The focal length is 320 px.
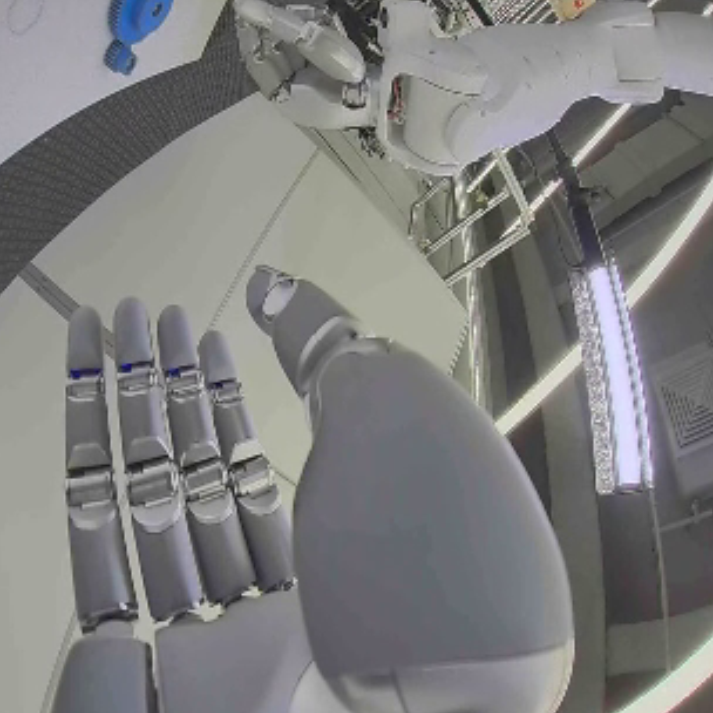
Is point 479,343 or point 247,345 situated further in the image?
point 479,343

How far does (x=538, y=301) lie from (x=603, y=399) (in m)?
2.277

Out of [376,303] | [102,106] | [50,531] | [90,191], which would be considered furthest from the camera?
[376,303]

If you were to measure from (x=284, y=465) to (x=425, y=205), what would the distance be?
2656 mm

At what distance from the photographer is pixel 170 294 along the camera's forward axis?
1.063 m

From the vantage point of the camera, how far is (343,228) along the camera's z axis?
1.410 metres

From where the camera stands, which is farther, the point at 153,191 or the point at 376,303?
the point at 376,303

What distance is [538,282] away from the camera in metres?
2.512

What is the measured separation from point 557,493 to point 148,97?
255.2cm

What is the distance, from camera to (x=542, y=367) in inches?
87.20

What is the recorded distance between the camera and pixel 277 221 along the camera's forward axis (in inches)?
50.12

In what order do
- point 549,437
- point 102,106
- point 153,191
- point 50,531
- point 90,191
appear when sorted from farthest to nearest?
point 549,437, point 153,191, point 50,531, point 90,191, point 102,106

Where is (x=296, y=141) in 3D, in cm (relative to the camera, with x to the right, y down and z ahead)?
(-25.8, -80.8, 135.4)

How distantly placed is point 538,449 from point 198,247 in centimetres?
241.9

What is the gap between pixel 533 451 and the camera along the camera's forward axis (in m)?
2.189

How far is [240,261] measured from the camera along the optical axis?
1.200 metres

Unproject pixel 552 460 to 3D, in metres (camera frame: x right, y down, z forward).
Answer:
(1.455, 0.571, 2.055)

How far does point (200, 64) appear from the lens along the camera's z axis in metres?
0.326

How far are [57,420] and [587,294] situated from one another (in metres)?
1.588

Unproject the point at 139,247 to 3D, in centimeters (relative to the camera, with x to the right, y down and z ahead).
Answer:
(-81.8, -36.0, 101.8)

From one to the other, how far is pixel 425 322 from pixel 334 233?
568 millimetres

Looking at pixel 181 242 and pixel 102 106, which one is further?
pixel 181 242

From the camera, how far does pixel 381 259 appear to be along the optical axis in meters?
1.487
